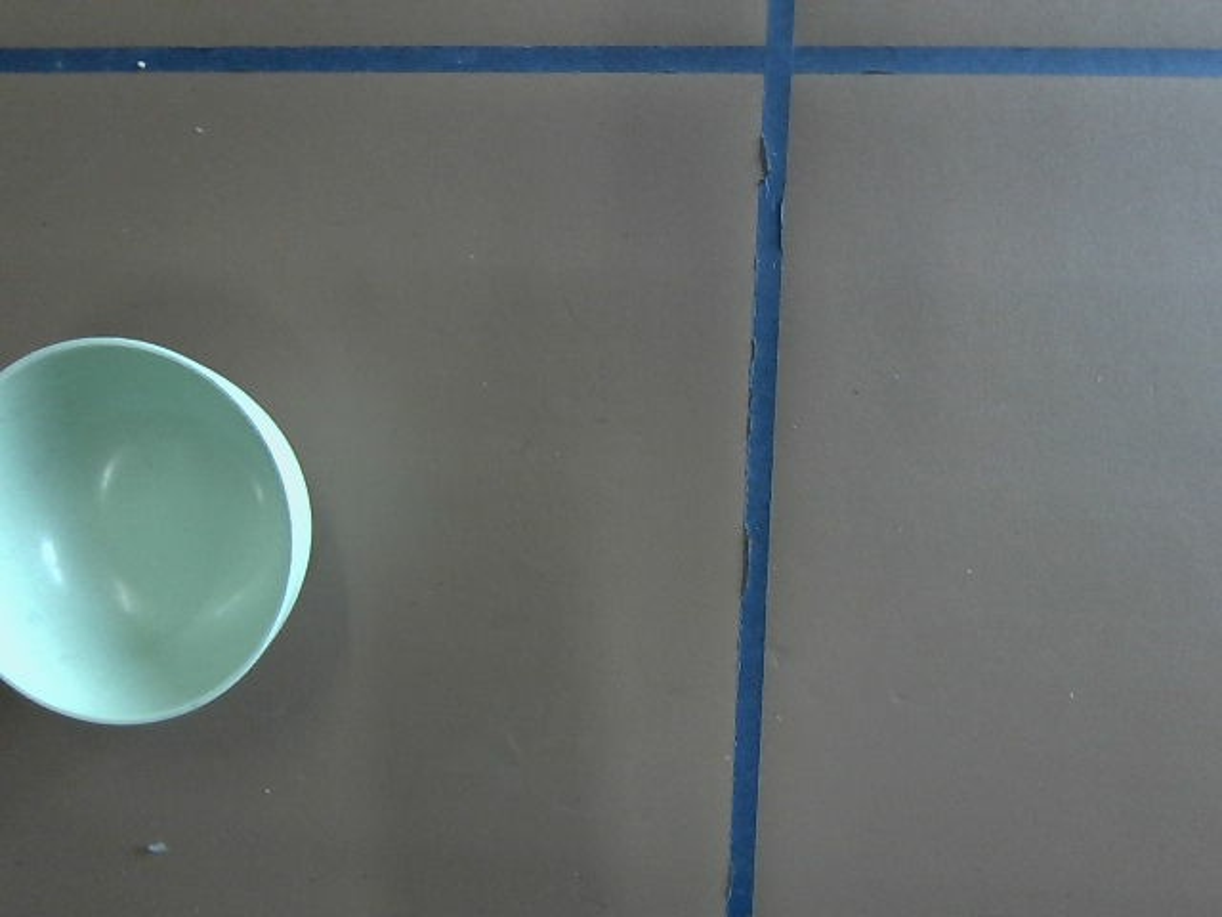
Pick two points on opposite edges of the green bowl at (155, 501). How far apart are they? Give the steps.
Actual span ≈ 13.2 cm
Edge pixels: (155, 346), (155, 719)
Span in the image = 719 − 346 = 373 px
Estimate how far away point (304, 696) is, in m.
0.367
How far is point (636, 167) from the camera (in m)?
0.343
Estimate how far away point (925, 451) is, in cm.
34.2
